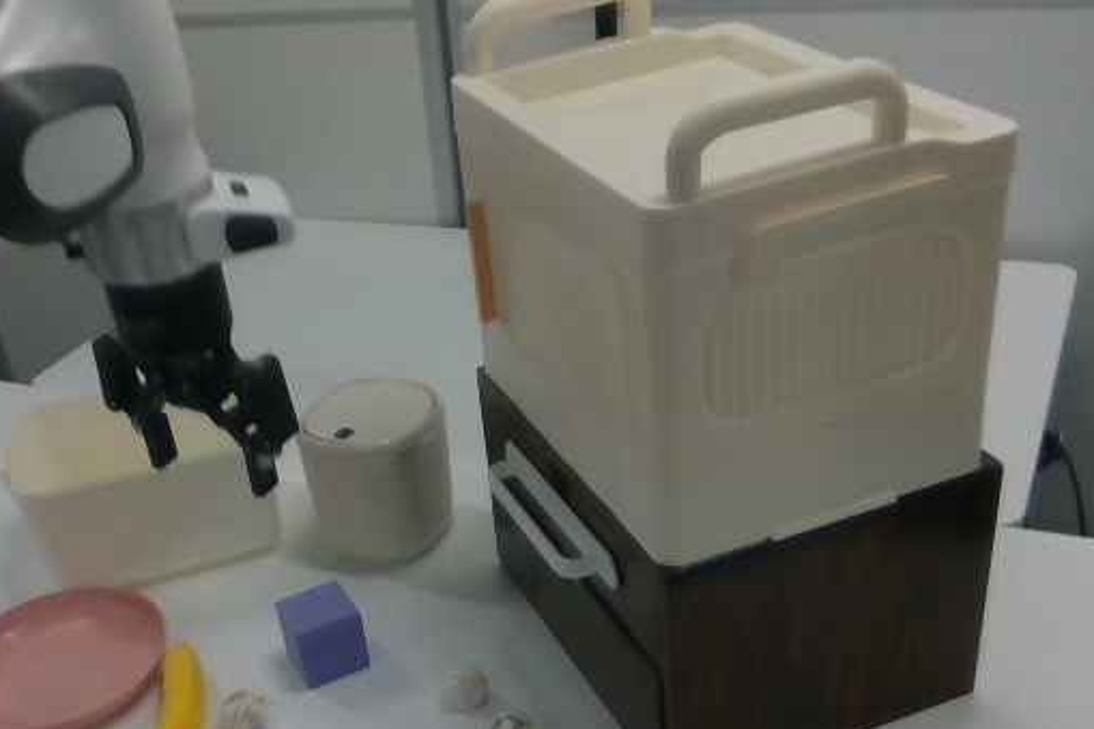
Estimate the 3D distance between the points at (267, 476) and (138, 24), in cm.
29.8
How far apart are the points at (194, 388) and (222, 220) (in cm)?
11.7
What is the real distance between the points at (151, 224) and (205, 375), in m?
0.12
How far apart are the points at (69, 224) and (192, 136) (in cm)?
10.8
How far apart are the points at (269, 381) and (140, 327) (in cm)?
8.7
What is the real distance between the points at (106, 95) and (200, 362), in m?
0.20
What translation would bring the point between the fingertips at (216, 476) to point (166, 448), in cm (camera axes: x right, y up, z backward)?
-3.8, 2.1, -1.6
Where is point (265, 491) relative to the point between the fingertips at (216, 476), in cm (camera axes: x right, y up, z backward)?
3.8, -1.1, 2.8
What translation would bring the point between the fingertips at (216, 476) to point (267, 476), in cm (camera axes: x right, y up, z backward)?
4.1, -0.1, 4.1
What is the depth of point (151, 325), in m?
0.81
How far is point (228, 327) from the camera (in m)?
0.84
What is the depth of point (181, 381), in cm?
85.0
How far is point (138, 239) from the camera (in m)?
0.77
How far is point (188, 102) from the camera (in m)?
0.76
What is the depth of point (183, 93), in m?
0.75
